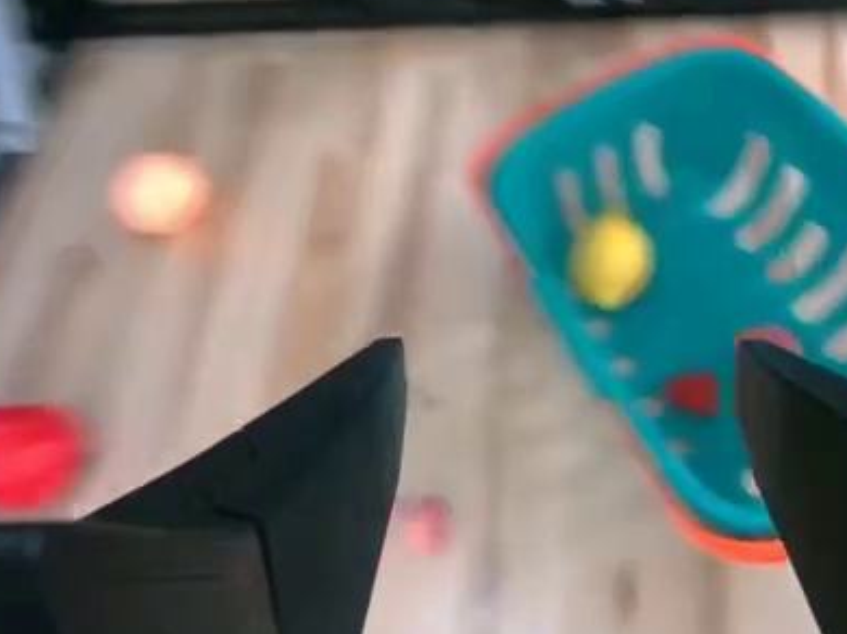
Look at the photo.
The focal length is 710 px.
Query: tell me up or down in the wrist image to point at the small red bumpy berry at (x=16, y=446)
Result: down
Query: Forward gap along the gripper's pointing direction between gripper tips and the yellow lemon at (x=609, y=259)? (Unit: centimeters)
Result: 25.4 centimetres
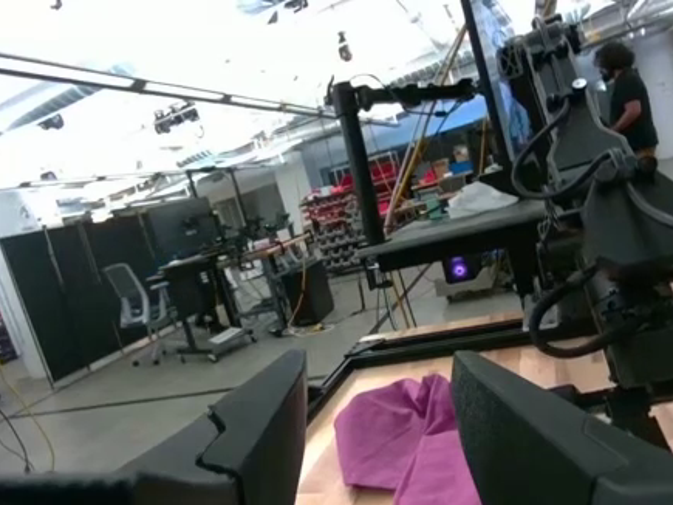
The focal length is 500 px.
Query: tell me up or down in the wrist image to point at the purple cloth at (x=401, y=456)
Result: down
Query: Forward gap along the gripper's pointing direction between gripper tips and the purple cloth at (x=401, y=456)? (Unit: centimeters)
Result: 32.0 centimetres
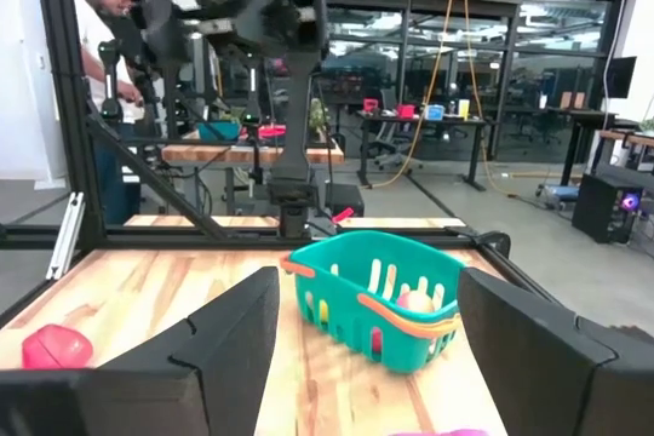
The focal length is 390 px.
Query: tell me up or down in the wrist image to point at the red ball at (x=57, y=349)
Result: down
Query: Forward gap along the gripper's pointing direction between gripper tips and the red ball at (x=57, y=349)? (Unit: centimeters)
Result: 21.8 centimetres
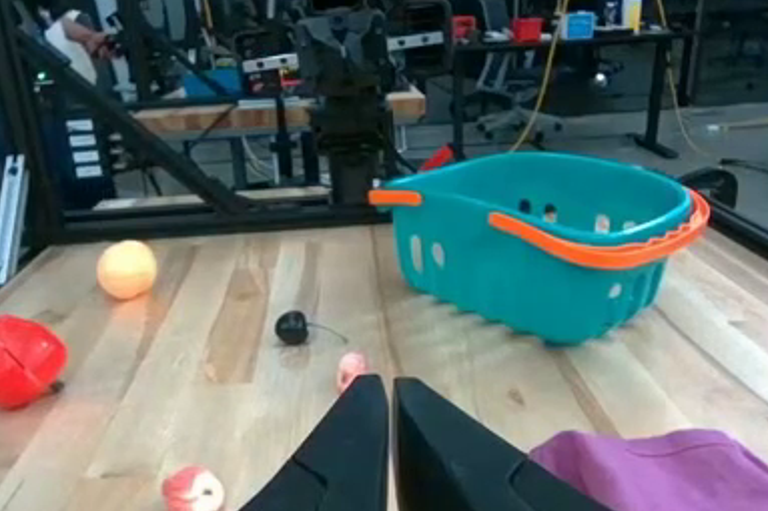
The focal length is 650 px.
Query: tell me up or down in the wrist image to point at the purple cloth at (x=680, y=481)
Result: down
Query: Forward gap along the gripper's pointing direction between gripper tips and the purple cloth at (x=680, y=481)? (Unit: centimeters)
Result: 16.9 centimetres
